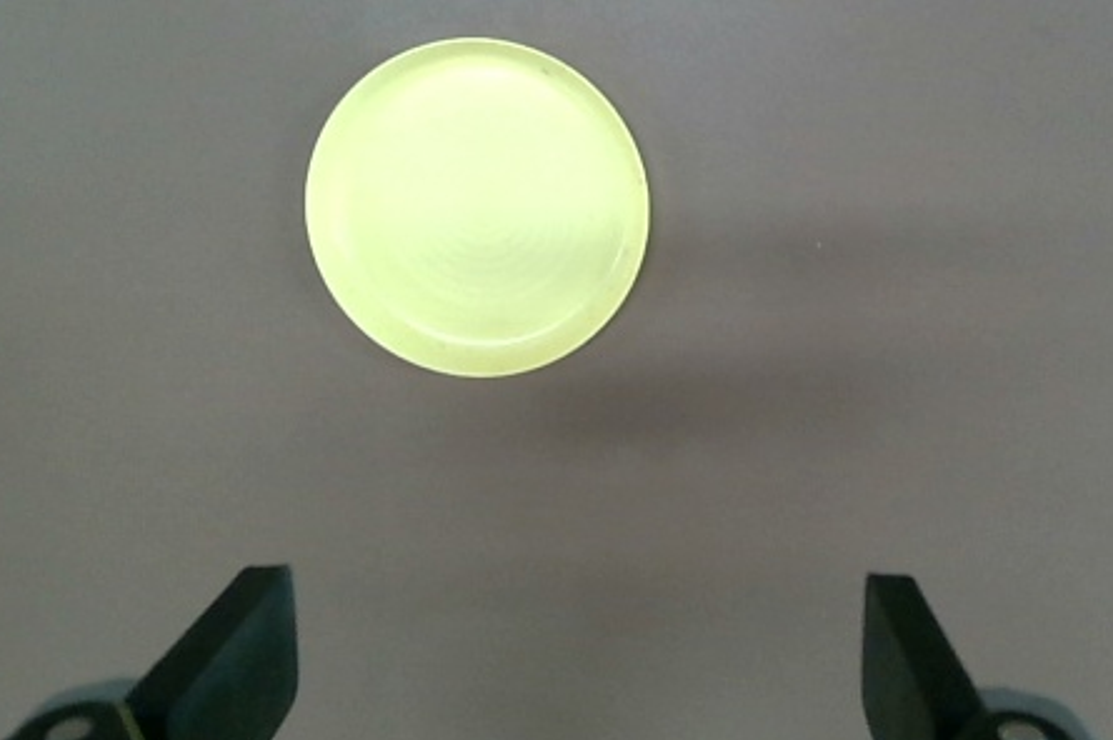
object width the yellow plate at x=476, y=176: 18.7 centimetres
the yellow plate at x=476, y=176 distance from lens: 53.5 centimetres
